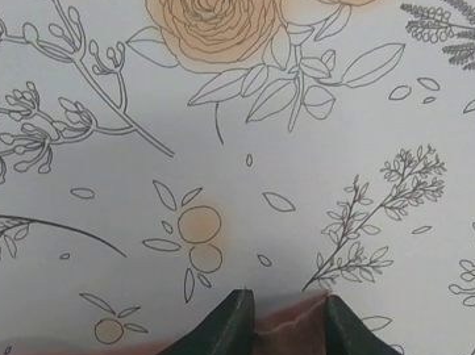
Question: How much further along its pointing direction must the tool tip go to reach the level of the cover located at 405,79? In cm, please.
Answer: 5.0 cm

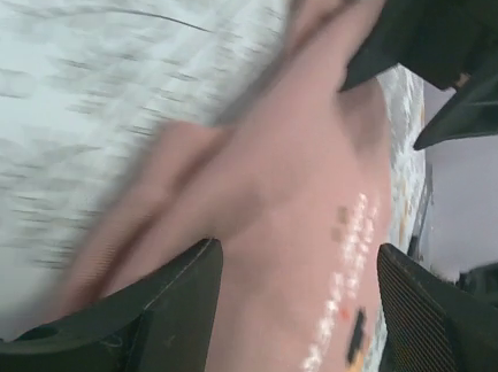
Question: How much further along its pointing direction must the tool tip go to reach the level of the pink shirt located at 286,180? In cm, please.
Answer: 4.4 cm

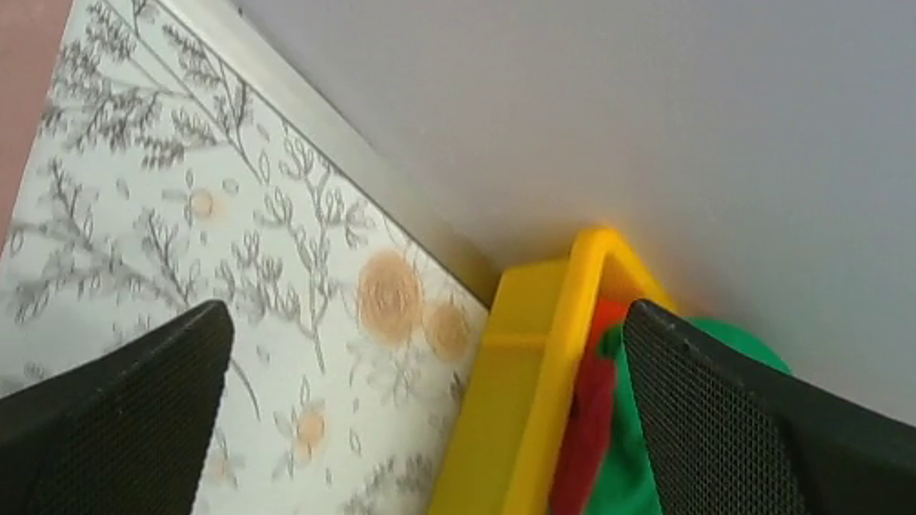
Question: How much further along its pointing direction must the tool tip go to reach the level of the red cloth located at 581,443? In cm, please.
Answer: 3.0 cm

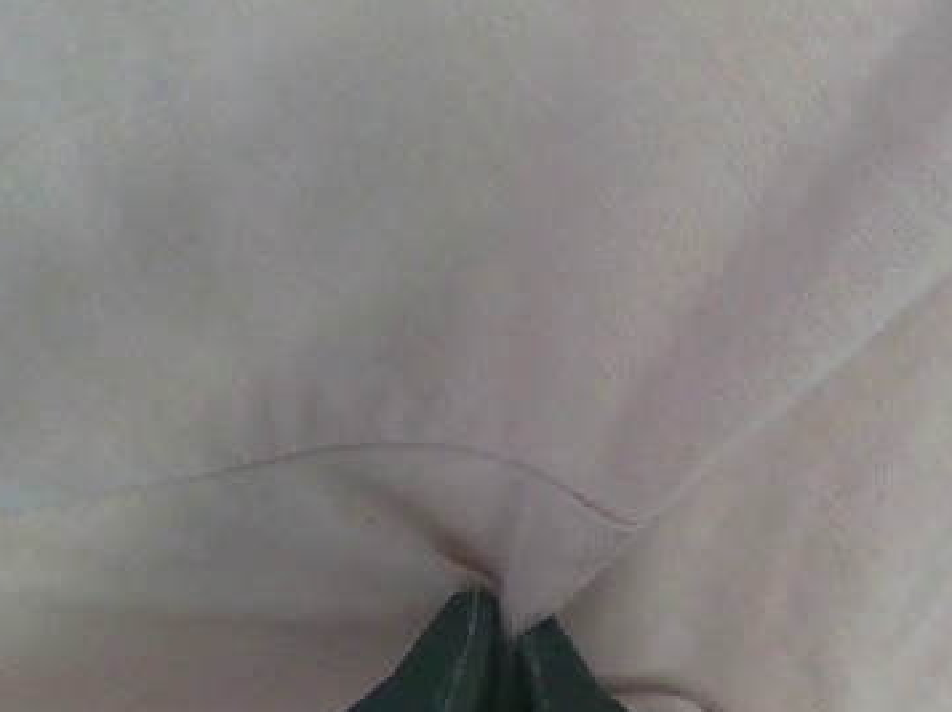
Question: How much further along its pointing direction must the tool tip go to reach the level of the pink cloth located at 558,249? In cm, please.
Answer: 2.5 cm

